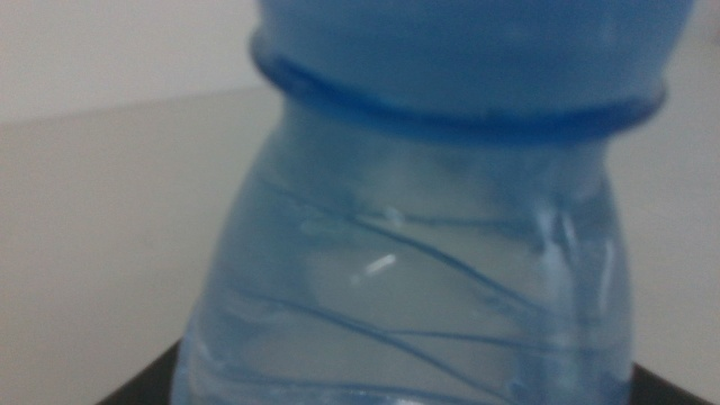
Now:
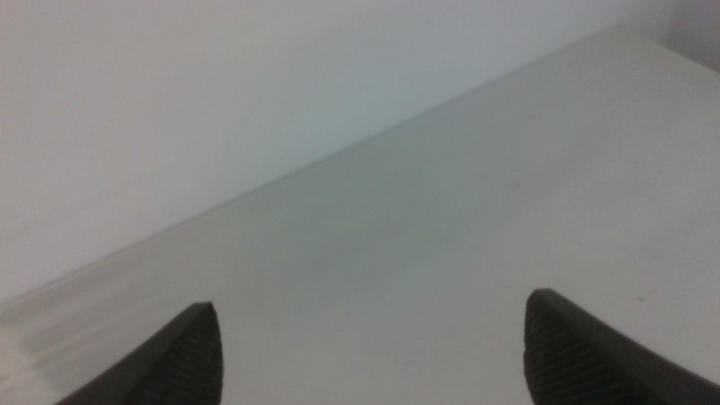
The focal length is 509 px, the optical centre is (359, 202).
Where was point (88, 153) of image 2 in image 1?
out of view
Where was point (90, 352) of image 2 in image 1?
out of view
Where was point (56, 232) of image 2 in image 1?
out of view
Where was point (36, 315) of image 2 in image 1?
out of view
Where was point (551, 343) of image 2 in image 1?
on the gripper
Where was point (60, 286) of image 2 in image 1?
out of view
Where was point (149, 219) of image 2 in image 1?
out of view
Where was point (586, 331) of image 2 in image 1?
on the gripper
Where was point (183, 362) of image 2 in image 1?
on the gripper
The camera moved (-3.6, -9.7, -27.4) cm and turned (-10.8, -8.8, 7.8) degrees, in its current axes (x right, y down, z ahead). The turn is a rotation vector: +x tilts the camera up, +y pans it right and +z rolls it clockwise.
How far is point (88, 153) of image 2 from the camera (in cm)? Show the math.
In image 1: out of view, so can't triangulate
Depth ≈ 47.5 cm
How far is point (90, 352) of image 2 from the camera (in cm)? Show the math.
In image 1: out of view, so can't triangulate
Depth ≈ 50.9 cm
